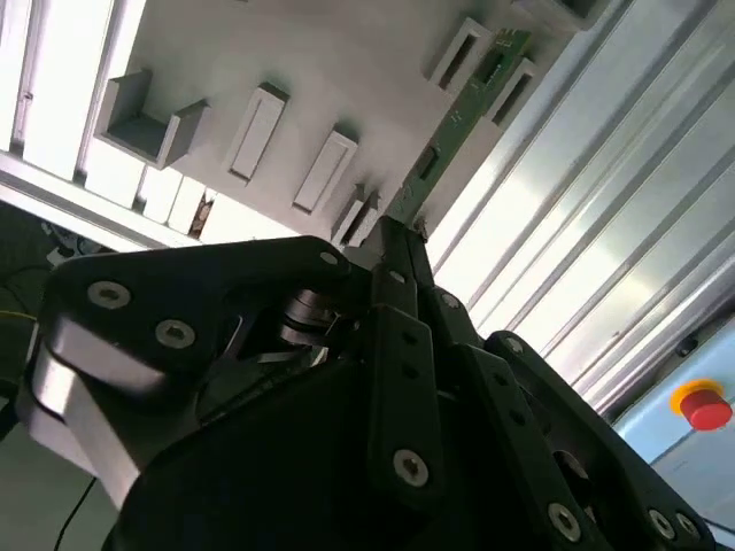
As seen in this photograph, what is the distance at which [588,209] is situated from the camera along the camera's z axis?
0.301 metres

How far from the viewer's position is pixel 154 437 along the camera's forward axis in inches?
2.68

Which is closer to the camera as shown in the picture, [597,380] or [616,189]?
[616,189]

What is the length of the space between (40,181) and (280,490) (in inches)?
12.77

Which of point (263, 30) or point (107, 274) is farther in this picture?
point (263, 30)

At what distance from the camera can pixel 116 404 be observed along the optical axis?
7.0cm

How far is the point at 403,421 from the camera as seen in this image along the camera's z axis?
0.072 m

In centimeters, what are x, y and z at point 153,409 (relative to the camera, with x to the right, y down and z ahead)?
(-3.3, 2.1, 7.1)

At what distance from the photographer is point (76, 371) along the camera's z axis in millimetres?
71

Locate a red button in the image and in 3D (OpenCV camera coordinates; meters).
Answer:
[701, 404], at (0.238, 0.094, 0.320)

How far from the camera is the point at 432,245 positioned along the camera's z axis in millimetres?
317

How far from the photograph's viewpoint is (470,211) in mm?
304

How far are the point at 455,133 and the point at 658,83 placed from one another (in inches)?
6.91

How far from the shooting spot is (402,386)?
0.080 metres

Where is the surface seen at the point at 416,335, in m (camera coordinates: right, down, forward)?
(0.011, 0.014, 0.098)

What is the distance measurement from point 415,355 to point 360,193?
19.9 centimetres

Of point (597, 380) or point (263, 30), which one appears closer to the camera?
point (263, 30)

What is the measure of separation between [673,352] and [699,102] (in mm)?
193
